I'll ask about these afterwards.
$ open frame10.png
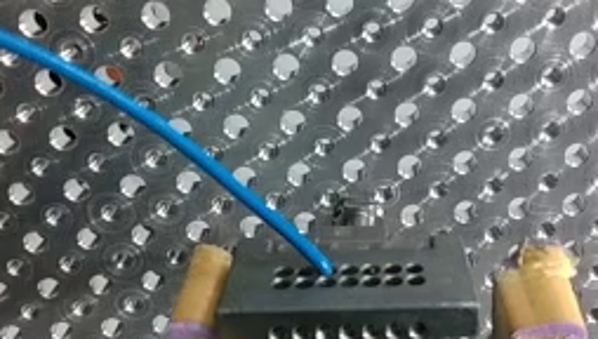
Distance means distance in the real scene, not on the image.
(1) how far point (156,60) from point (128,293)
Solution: 9.4 centimetres
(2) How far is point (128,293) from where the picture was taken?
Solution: 28.0 centimetres
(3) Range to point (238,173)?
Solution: 25.6 centimetres
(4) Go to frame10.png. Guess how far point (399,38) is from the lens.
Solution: 23.3 centimetres
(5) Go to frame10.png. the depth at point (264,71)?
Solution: 24.1 centimetres
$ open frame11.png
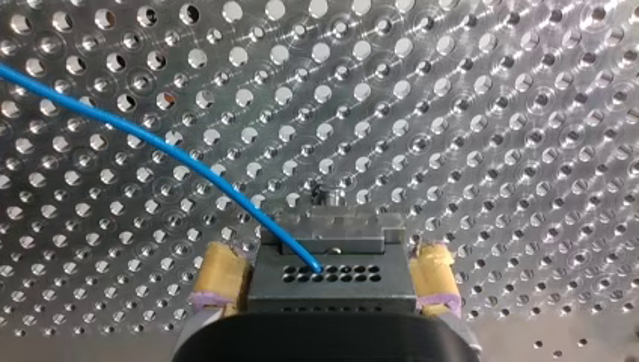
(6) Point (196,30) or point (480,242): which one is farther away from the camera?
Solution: point (480,242)
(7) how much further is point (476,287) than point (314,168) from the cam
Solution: 4.0 centimetres
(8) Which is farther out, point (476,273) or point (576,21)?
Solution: point (476,273)
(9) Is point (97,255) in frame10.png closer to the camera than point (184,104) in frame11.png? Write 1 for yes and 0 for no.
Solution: 0
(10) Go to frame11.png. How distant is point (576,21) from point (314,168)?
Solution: 14.4 centimetres
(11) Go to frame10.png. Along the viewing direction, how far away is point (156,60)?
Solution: 24.2 centimetres
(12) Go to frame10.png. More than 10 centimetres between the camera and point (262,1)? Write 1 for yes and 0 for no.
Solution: 1
